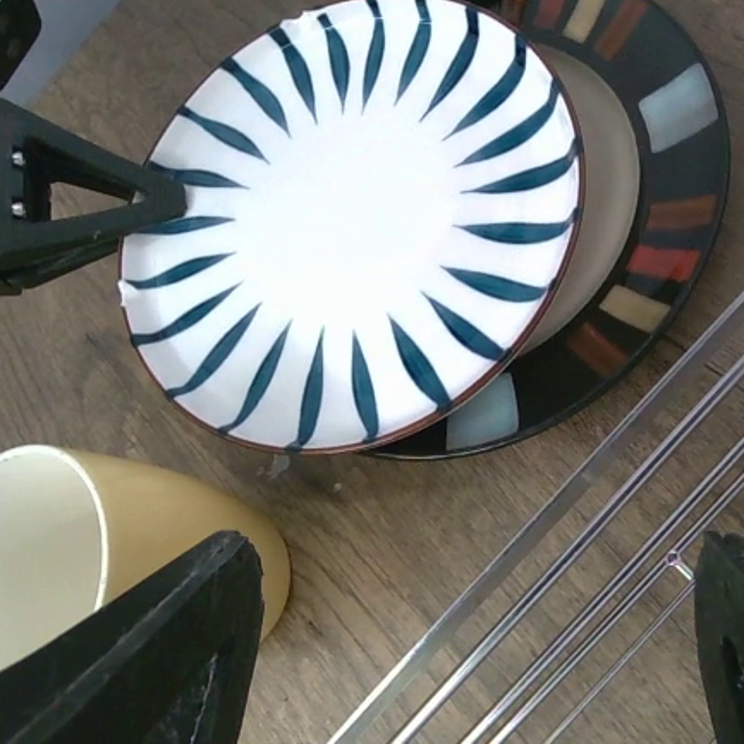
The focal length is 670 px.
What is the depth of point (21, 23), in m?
0.291
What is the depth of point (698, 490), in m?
0.225
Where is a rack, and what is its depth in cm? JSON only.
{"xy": [713, 499], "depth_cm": 22.4}
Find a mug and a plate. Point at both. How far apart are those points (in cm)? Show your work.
Mug: pixel (48, 533), depth ~ 23.2 cm
Plate: pixel (377, 160), depth ~ 29.2 cm
Difference in the image plane ~ 18.0 cm
Depth difference = 29.2 - 23.2 = 6.0 cm
Straight-line distance = sqrt(difference in the image plane**2 + depth difference**2) = sqrt(18.0**2 + 6.0**2) = 19.0 cm
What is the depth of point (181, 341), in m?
0.279
